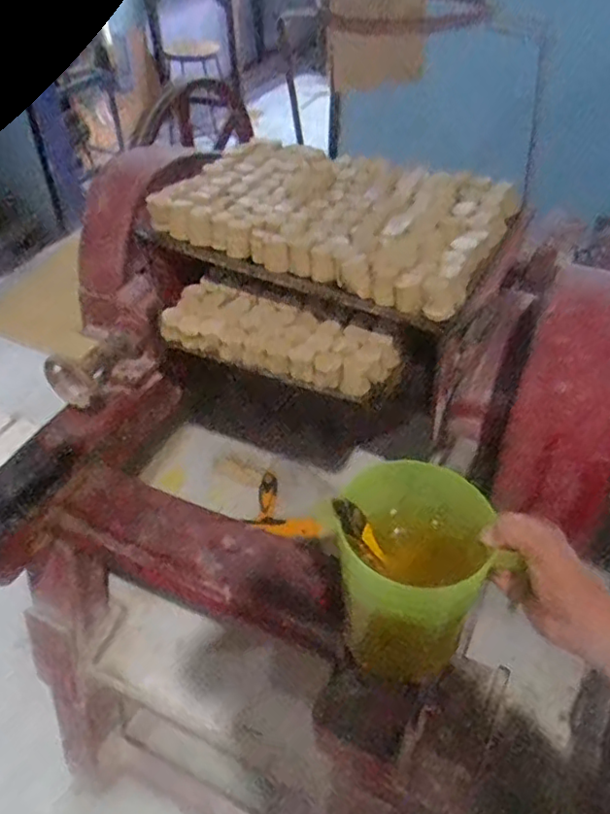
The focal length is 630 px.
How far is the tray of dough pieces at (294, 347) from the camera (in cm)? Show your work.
Opposite edges: (165, 309), (392, 377)
Physical span ≈ 30.8 cm
Span in the image = √((392 - 165)² + (377 - 309)²) = 237 px
Depth = focal length × physical span / span in the image = 630 × 30.8 / 237 = 81.9 cm
